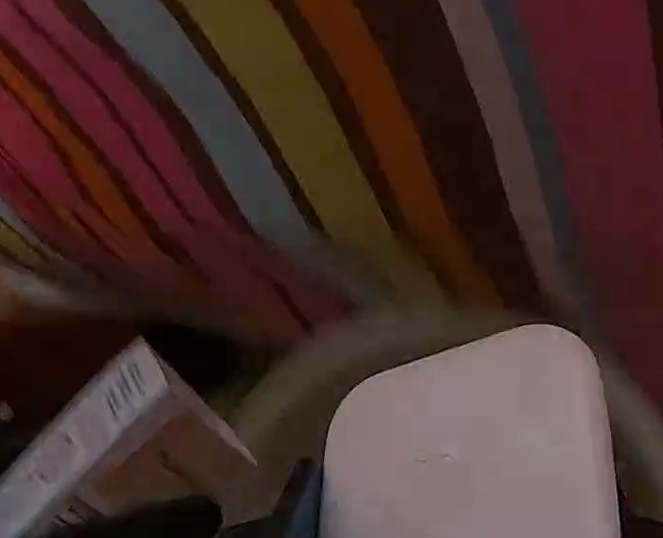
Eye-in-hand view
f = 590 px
Operator: Depth-wise, which is further back, the surface at column 353, row 354 or the carton near column 106, row 453?
A) the carton near column 106, row 453
B) the surface at column 353, row 354
Robot: B
Operator: Depth to the white rounded box near column 467, row 492, please.
A) 0.063 m
B) 0.092 m
C) 0.195 m
D) 0.134 m
Robot: B
Operator: The surface at column 497, row 112 is how far from the carton near column 106, row 453?
A) 0.131 m
B) 0.192 m
C) 0.280 m
Robot: A
Operator: Of the surface at column 497, row 112 and the surface at column 37, row 127, is the latter farther from the camera?
A) Yes
B) No
Robot: A
